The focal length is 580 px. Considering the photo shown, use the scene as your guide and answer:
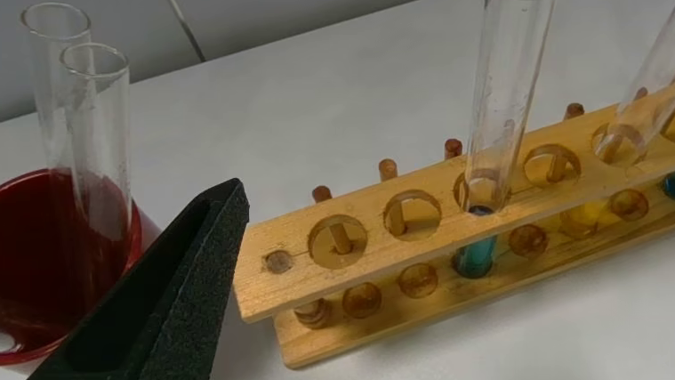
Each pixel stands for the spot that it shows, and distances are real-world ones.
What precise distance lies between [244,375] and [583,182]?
185 millimetres

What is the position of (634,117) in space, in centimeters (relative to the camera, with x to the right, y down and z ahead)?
(10.8, -2.7, 19.6)

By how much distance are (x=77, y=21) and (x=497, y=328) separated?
0.214 meters

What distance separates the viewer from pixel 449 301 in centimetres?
27.3

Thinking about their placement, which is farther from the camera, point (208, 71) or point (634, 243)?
point (208, 71)

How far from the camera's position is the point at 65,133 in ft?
0.641

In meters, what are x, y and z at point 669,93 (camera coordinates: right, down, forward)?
(0.112, -0.033, 0.181)

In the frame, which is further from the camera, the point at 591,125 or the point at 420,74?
the point at 420,74

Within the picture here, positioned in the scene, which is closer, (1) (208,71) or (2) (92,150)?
(2) (92,150)

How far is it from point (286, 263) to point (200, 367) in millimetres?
117

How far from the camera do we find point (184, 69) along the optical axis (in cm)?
39.8

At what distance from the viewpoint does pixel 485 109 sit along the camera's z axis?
168 mm

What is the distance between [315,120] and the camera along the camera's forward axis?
14.10 inches

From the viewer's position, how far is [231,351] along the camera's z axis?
294mm

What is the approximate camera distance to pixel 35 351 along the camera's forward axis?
0.216 meters

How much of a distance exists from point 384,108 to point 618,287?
0.171m

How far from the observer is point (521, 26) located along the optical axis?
0.136m

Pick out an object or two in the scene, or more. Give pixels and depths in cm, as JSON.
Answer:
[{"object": "dark red cup", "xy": [28, 255], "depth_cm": 26.7}]
